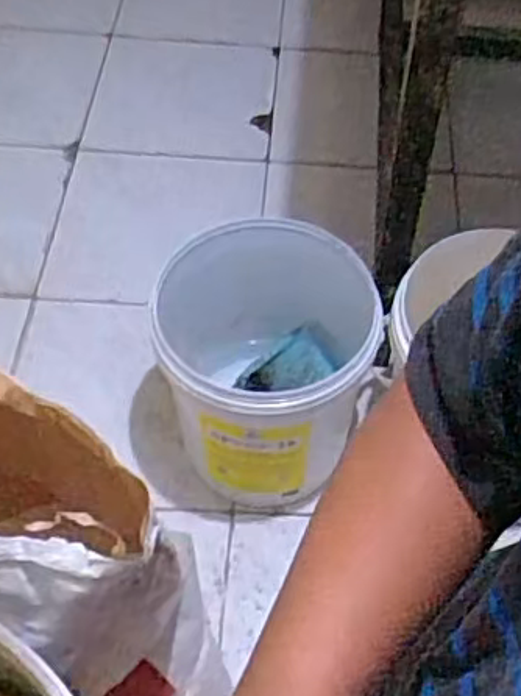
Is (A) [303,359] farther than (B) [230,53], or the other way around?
(B) [230,53]

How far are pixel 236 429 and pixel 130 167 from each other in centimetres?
89.1

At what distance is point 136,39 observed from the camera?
2.170 m

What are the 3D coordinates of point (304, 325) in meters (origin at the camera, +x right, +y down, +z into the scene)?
(0.077, -0.039, 1.482)

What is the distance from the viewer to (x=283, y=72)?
2161 mm

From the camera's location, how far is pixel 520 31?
40.32 inches

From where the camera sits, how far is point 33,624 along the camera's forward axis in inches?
26.95

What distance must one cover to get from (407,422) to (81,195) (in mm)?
1673

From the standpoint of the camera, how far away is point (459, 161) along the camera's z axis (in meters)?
1.200

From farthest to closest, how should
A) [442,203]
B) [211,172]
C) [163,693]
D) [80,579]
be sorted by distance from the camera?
[211,172], [442,203], [163,693], [80,579]

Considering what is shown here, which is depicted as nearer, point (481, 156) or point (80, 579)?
point (80, 579)

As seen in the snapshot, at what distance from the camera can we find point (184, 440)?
5.042ft

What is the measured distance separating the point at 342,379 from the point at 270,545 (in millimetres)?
394

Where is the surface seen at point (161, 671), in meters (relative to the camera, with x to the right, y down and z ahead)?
(-0.116, 0.387, 1.070)

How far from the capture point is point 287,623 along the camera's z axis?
340 mm

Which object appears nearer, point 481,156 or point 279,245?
point 481,156

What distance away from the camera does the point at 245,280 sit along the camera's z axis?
1.386 metres

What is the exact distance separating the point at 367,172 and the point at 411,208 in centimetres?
68.8

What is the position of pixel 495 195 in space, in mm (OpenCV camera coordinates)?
(347, -224, 1250)

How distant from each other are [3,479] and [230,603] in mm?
416

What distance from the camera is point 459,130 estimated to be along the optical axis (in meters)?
1.158

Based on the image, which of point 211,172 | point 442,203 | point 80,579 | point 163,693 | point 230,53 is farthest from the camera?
point 230,53

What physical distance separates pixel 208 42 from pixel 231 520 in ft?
4.140
